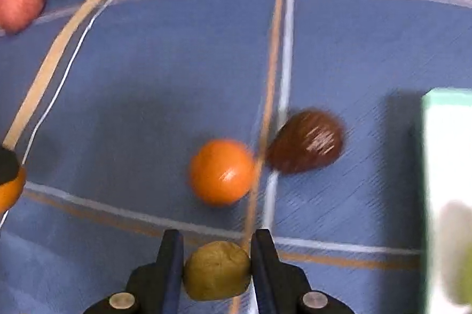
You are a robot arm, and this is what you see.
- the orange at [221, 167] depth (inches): 6.4
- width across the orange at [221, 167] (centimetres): 3.3
